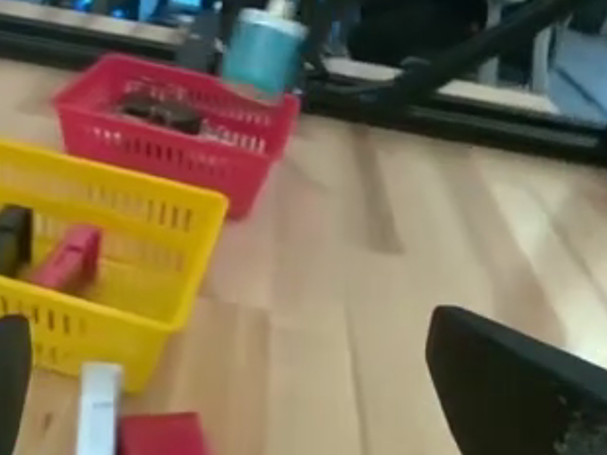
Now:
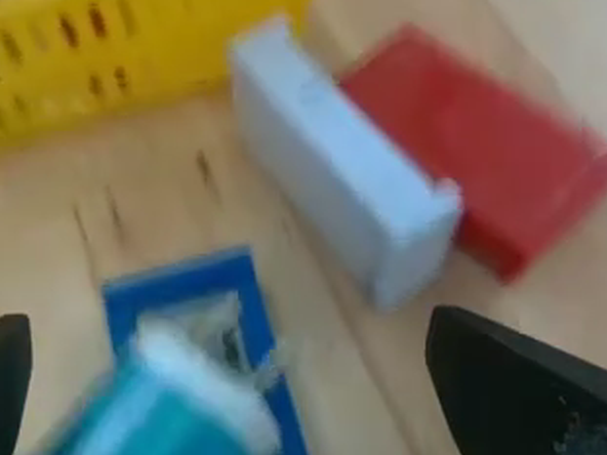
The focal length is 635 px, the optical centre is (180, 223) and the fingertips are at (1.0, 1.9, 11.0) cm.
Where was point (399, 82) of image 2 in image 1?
[163, 435]
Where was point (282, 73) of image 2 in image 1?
[94, 390]
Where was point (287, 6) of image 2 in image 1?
[126, 365]
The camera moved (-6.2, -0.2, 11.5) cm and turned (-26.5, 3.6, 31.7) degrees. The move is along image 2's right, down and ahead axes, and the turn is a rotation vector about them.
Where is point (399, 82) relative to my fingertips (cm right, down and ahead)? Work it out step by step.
Same point in image 1: (163, 435)
Lens distortion: small
Corrected for the turn = (163, 435) rotated by (26.5, -3.6, -31.7) degrees = (157, 137)
Parallax in x = 157 − 399 = -242 px
Pixels from centre = 157 − 180 = -23 px
Depth = (focal length × move right − pixels from centre × move ahead) / parallax = (635 × (-6.2) − (-23) × 11.5) / (-242) = (-3937 − (-264.5)) / (-242) = -3672.5 / (-242) = 15.2 cm
Right of the camera = (x − centre x) × depth / focal length = (399 − 180) × 15.2 / 635 = 5.2 cm
Down from the camera = (y − centre y) × depth / focal length = (82 − 223) × 15.2 / 635 = -3.4 cm
Offset = (right, down, depth) − fingertips = (5.2, -3.4, 15.2) − (1.0, 1.9, 11.0) = (4.2, -5.3, 4.2) cm
Between the fingers? no
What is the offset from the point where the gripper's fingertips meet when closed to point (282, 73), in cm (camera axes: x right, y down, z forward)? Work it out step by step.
Same point in image 1: (94, 390)
Lens distortion: small
Corrected for the turn = (94, 390) rotated by (26.5, -3.6, -31.7) degrees = (77, 137)
Parallax in x = 77 − 282 = -205 px
Pixels from centre = 77 − 180 = -103 px
Depth = (focal length × move right − pixels from centre × move ahead) / parallax = (635 × (-6.2) − (-103) × 11.5) / (-205) = (-3937 − (-1184.5)) / (-205) = -2752.5 / (-205) = 13.4 cm
Right of the camera = (x − centre x) × depth / focal length = (282 − 180) × 13.4 / 635 = 2.2 cm
Down from the camera = (y − centre y) × depth / focal length = (73 − 223) × 13.4 / 635 = -3.2 cm
Offset = (right, down, depth) − fingertips = (2.2, -3.2, 13.4) − (1.0, 1.9, 11.0) = (1.2, -5.1, 2.4) cm
Between the fingers? no
